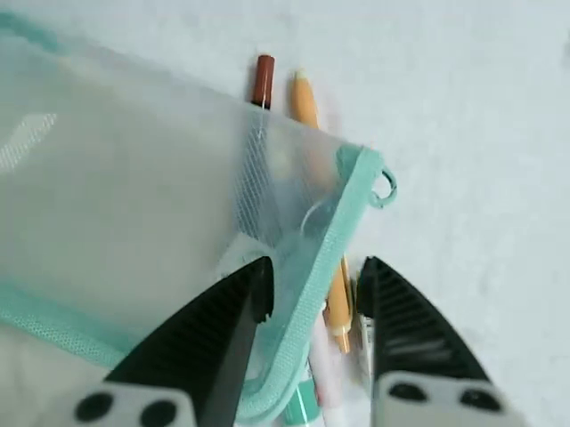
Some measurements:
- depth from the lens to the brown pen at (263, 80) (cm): 21
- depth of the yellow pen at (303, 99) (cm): 21
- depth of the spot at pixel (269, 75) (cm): 21
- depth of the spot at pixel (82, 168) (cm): 20
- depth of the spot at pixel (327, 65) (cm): 22
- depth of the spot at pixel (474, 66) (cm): 23
